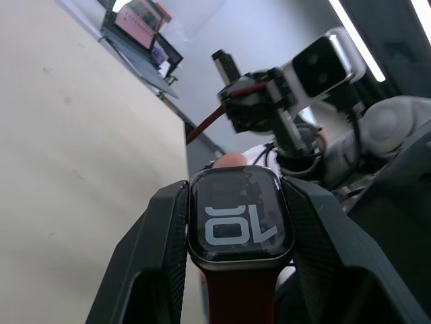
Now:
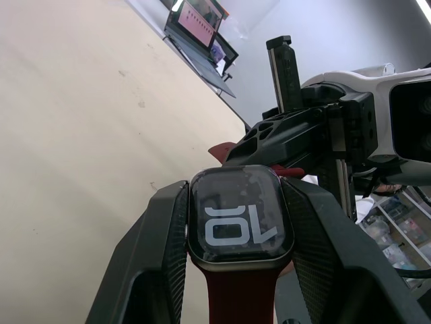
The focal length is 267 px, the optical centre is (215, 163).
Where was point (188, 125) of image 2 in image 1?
[123, 122]
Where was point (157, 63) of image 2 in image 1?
[90, 63]
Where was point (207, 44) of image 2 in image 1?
[147, 46]
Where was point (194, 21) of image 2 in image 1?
[132, 22]
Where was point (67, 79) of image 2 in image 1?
out of view
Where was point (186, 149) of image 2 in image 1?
[118, 144]
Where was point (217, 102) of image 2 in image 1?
[155, 102]
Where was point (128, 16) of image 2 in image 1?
[58, 15]
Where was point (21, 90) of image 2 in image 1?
out of view
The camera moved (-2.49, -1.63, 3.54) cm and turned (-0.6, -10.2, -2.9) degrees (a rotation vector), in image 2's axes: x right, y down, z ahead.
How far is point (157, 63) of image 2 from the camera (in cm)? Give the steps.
Same point in image 1: (90, 63)
Lens distortion: small
Corrected for the turn = (90, 63) rotated by (0.6, 10.2, 2.9) degrees = (148, 61)
Disparity in x = 148 - 157 = -9 px, too small to triangulate
Depth ≈ 47.6 cm
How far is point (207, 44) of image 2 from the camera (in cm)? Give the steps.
Same point in image 1: (147, 46)
Lens distortion: small
Corrected for the turn = (147, 46) rotated by (0.6, 10.2, 2.9) degrees = (202, 44)
Disparity in x = 202 - 207 = -5 px, too small to triangulate
Depth ≈ 115.4 cm
